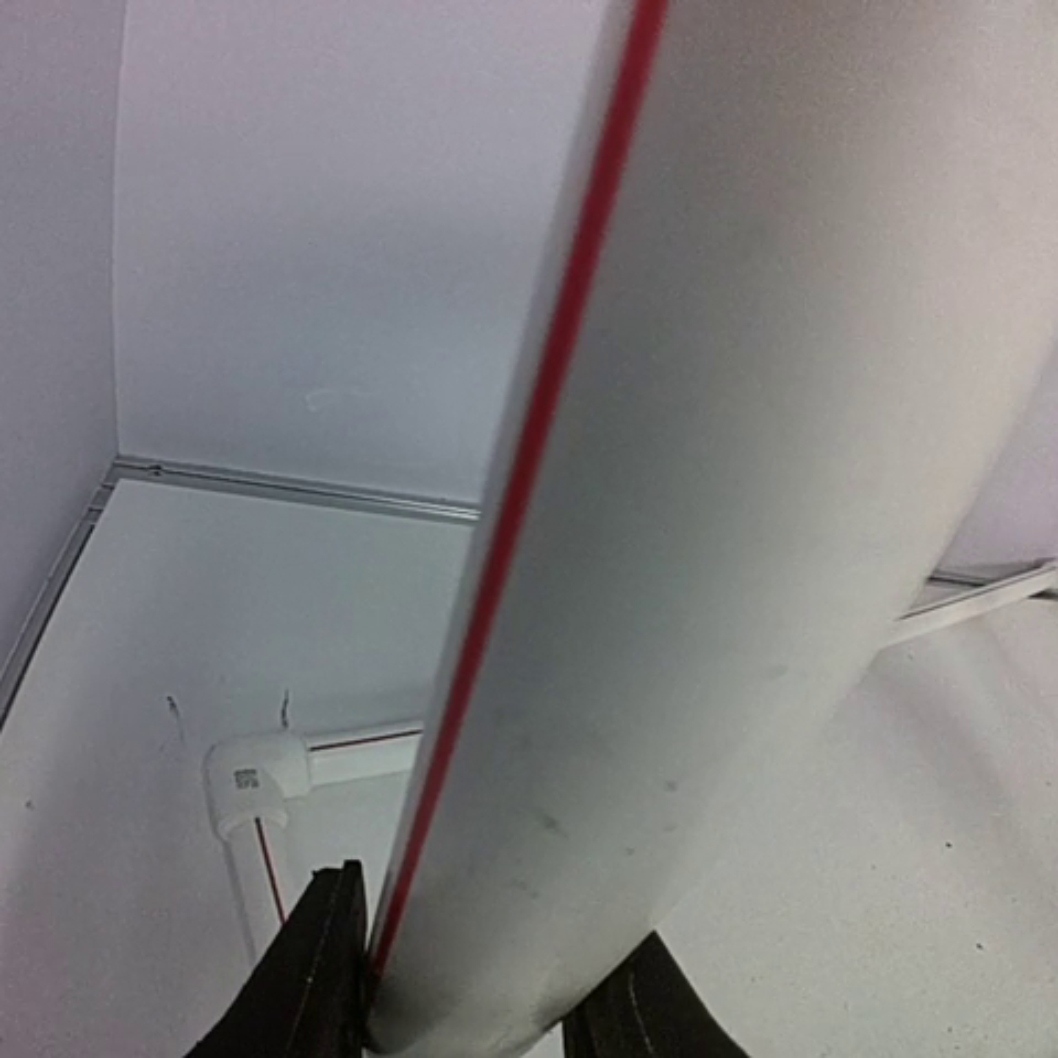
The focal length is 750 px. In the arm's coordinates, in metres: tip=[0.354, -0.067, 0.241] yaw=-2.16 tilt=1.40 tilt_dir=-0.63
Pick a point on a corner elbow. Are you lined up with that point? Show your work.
Corner elbow: pixel (256, 776)
Where the gripper would land if lowered vertically: (477, 894)
Offset right in the image ≈ -0.054 m
Offset up in the image ≈ 0.153 m
Image right, in the arm's axes = (cos(yaw), sin(yaw)) = (cos(-2.16), sin(-2.16)) = (-0.556, -0.831)
Image up, in the arm's axes = (-sin(yaw), cos(yaw)) = (0.831, -0.556)
Move = offset right × image right + offset up × image up = -0.054 × (-0.556, -0.831) + 0.153 × (0.831, -0.556) = (0.157, -0.040) m
Goal = tip + move = (0.354, -0.067) + (0.157, -0.040) = (0.511, -0.107) m
Distance to move = √(0.157² + (-0.040)²) = 0.162 m
Lined up (within 0.02 m)? 0.162 ≥ 0.02, so no
